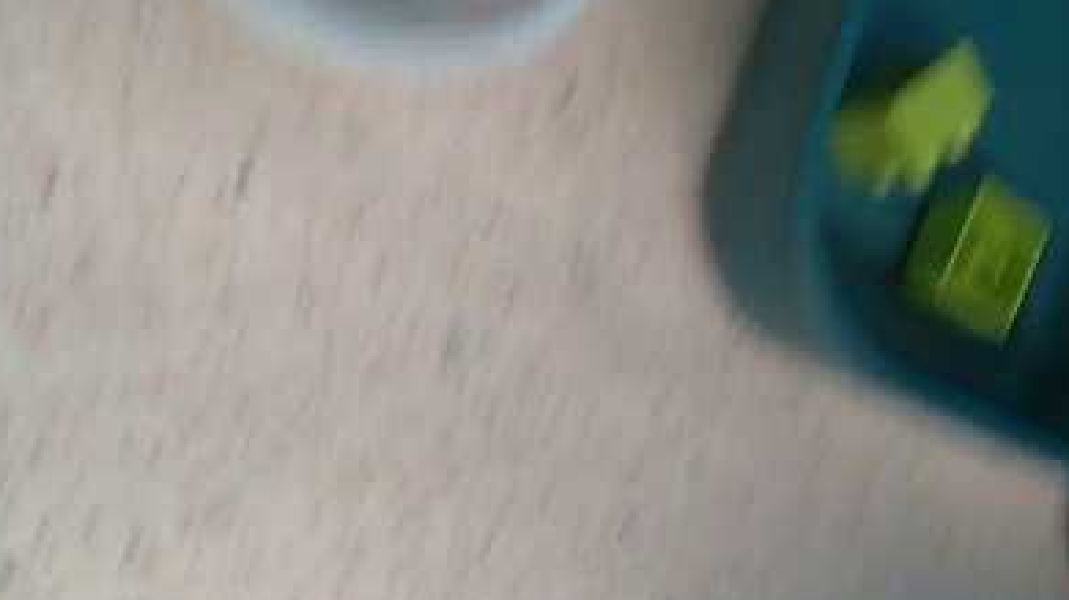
The small green cube at [979, 242] has a depth from the camera of 12.5 inches.
Side to side, the width of the small green cube at [979, 242] is about 1.5 inches.
